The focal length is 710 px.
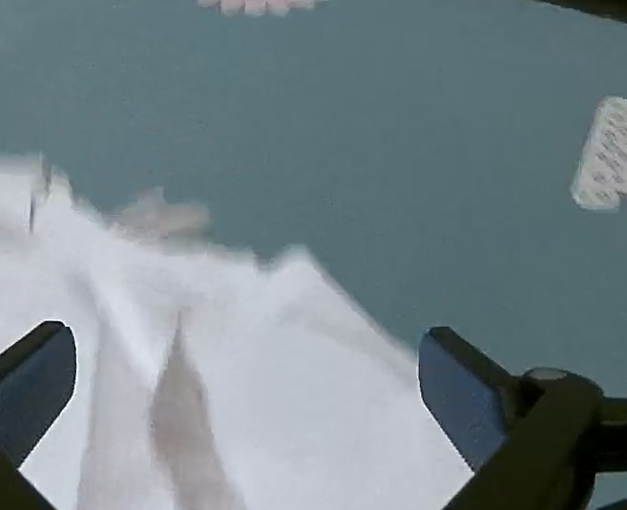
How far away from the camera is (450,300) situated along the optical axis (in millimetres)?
324

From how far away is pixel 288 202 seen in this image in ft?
1.254

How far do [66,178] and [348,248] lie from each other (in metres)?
0.175

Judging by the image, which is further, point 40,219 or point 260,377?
point 40,219

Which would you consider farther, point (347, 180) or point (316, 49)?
point (316, 49)

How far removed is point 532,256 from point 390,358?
0.337 ft

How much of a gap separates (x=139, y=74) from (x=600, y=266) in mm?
346

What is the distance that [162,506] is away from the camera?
235mm

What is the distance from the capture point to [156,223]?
0.369 metres

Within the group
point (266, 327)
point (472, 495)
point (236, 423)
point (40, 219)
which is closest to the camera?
point (472, 495)

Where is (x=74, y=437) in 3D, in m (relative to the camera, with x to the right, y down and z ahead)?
(-0.090, 0.072, 0.258)

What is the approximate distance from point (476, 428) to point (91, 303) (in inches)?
9.60

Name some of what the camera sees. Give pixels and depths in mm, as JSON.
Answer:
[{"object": "blue-sheeted bed", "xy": [372, 91], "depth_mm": 475}]

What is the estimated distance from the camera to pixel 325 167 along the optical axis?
0.405 m

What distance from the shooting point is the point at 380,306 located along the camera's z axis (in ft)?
1.059

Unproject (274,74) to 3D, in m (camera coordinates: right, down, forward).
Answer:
(-0.027, -0.128, 0.496)

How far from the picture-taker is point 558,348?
30.1 cm

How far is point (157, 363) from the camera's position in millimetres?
289
